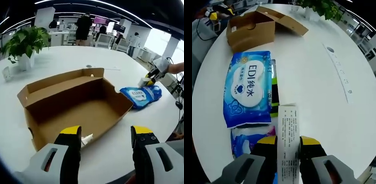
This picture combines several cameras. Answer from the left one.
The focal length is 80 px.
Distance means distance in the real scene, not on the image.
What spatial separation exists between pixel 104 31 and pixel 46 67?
252.7cm

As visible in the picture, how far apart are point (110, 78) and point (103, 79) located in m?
0.186

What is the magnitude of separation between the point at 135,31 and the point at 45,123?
7253 millimetres

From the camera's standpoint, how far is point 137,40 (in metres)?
2.673

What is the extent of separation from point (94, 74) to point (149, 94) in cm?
31.1

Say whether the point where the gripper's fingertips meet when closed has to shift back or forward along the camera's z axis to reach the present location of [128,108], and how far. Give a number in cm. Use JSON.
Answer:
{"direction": "forward", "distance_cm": 11.9}

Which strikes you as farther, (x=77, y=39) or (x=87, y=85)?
(x=77, y=39)

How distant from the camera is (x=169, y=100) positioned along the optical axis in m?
0.409

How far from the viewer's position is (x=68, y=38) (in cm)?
242.1

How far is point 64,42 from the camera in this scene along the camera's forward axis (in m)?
2.695

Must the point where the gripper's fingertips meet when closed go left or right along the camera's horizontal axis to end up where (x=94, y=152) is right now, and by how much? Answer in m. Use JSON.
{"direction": "left", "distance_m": 0.023}

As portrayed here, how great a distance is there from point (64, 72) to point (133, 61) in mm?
859

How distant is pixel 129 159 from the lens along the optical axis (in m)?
0.170

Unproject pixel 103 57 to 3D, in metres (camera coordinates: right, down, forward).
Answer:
(0.094, -0.324, 0.712)

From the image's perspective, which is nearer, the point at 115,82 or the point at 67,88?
the point at 67,88

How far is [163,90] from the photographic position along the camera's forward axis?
496mm

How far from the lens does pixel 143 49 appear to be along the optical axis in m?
3.410

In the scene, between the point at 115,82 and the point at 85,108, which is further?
the point at 115,82

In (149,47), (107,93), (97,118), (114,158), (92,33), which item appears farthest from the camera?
(149,47)

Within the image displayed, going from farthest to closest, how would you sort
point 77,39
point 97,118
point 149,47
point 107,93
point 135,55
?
point 149,47 > point 135,55 > point 77,39 > point 107,93 > point 97,118

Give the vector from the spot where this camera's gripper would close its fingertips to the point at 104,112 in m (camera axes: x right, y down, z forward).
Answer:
(0.023, 0.027, 0.170)

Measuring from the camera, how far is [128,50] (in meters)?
3.015

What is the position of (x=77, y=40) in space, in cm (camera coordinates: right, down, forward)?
(-57.5, -175.2, 236.7)

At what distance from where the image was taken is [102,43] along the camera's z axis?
2.246 metres

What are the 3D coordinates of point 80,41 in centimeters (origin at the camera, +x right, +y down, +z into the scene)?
(-49.0, -176.2, 246.1)

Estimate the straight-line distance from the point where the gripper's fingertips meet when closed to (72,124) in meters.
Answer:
0.159

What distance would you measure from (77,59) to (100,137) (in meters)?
0.556
